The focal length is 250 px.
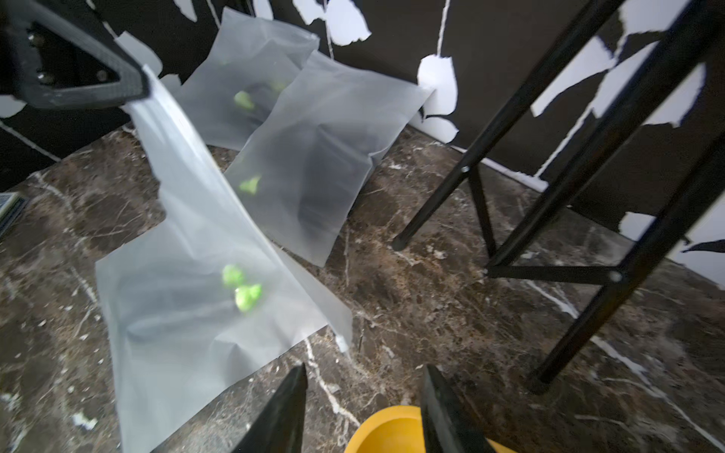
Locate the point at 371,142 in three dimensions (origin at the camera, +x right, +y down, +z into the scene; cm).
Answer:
(2.0, -12.6, 38.1)

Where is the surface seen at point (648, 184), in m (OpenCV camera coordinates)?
(0.331, -0.052, 0.289)

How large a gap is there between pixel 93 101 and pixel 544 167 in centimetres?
47.5

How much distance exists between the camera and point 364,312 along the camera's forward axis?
305 millimetres

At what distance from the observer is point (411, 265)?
33.1cm

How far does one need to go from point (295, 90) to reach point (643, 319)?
21.91 inches

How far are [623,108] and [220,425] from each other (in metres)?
0.391

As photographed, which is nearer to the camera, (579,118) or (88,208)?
(579,118)

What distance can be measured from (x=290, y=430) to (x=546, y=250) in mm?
367

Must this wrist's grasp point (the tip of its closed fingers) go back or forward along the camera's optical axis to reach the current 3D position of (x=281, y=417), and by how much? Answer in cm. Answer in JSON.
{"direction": "back", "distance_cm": 2.6}

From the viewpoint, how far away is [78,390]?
28.2cm

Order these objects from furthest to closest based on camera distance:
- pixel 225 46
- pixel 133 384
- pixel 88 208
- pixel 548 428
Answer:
pixel 225 46 → pixel 88 208 → pixel 133 384 → pixel 548 428

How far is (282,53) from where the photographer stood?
0.516 meters

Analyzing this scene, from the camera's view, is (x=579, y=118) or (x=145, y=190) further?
(x=145, y=190)

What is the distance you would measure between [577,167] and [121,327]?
19.23 inches

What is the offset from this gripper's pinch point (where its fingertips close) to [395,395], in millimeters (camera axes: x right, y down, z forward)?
(37, 105, 166)

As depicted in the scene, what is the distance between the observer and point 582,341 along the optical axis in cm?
19.0

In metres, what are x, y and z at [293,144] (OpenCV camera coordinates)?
(-0.091, -0.115, 0.355)

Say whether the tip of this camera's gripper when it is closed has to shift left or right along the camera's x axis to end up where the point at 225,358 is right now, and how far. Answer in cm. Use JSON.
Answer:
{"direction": "left", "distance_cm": 15.2}

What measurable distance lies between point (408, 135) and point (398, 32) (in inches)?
5.66

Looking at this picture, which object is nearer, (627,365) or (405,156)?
(627,365)

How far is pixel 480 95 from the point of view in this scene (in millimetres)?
370

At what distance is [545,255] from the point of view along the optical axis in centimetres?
32.5

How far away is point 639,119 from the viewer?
131 millimetres

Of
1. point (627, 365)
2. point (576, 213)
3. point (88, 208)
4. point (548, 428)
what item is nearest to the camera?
point (548, 428)

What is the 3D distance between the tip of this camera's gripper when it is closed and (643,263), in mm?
170

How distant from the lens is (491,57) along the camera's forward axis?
329 millimetres
